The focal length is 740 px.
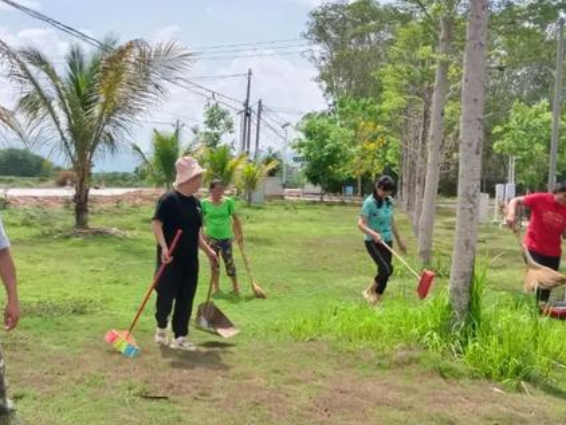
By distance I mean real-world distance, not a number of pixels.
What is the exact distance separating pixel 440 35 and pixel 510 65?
121 centimetres

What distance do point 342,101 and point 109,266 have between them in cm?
2372

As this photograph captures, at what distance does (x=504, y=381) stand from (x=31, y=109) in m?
12.4

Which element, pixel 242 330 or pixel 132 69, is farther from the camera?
pixel 132 69

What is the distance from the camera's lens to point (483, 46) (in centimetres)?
653

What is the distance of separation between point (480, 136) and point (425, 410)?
2545mm

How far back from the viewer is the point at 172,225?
6298 mm

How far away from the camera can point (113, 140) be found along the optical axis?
16.3 m

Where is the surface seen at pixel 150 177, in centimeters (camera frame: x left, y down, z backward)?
(457, -121, -2550)

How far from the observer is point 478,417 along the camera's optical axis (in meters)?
4.99

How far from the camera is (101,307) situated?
26.6 feet

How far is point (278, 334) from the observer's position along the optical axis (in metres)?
7.16

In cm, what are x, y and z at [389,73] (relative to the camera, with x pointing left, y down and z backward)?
(-196, -258, -1421)

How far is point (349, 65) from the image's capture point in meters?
43.5

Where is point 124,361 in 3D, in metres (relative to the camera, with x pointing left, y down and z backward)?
(1.28, 1.21, -5.90)

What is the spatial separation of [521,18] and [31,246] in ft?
30.4

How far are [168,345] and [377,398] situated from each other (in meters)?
2.08

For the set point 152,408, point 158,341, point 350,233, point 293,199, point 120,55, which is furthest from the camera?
point 293,199

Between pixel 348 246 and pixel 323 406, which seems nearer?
pixel 323 406

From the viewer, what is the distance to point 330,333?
7.09m

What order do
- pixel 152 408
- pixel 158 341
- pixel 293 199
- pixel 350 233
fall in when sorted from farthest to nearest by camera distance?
pixel 293 199, pixel 350 233, pixel 158 341, pixel 152 408

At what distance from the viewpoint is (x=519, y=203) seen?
8.07 meters

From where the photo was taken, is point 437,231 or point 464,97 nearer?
point 464,97
